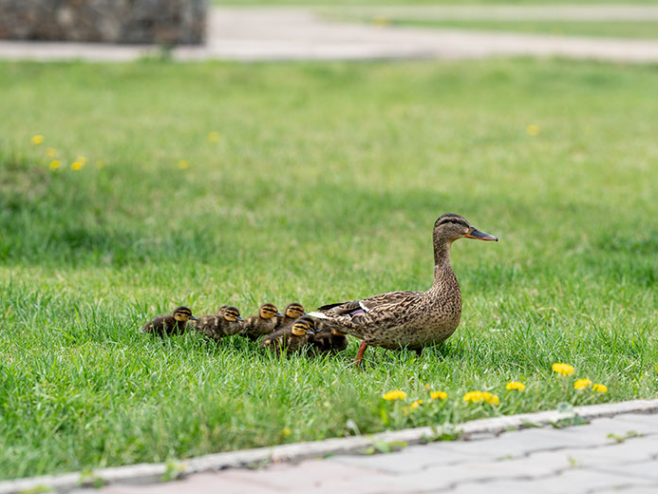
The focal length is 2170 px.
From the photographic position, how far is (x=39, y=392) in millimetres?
10753

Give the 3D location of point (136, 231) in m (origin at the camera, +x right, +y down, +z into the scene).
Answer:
(-1.79, -0.15, 20.18)

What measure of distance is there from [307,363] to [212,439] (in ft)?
10.4

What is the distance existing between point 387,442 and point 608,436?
107 cm

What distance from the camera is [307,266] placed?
60.0 ft

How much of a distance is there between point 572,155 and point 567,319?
15488 mm

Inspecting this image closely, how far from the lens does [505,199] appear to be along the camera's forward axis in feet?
79.3

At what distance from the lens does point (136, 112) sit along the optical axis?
1363 inches

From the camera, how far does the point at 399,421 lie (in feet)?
33.0

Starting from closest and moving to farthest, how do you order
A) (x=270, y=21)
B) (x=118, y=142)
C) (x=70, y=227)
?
(x=70, y=227)
(x=118, y=142)
(x=270, y=21)

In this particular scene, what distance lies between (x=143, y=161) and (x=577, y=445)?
55.4 ft

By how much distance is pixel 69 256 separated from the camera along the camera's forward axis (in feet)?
62.4

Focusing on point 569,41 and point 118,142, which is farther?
point 569,41

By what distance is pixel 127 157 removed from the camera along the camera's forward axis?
2639cm

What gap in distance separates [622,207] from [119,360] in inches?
484

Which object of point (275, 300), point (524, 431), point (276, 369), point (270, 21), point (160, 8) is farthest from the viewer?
point (270, 21)

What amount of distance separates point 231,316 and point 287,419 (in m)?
3.58

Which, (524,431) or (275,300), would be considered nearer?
(524,431)

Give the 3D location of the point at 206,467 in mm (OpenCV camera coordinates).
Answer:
(-503, 906, 8915)

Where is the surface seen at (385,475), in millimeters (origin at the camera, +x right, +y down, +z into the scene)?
(231, 927, 8812)

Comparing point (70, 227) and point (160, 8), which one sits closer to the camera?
point (70, 227)

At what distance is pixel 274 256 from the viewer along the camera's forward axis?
19.0 metres

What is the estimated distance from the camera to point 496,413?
10.5m
